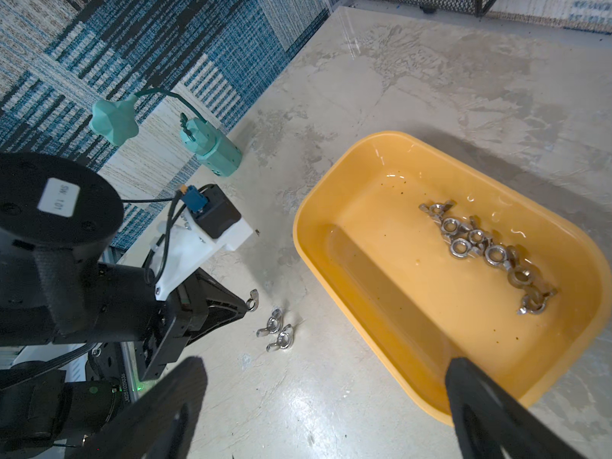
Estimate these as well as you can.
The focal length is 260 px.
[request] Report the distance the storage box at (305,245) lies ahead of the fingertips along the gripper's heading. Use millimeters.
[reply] Something like 189 mm.
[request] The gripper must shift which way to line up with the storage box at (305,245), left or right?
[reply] It's left for the storage box at (305,245).
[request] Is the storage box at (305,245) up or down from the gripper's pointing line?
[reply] Move down.
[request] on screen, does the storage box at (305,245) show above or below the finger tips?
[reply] In the camera image, the storage box at (305,245) is above the finger tips.
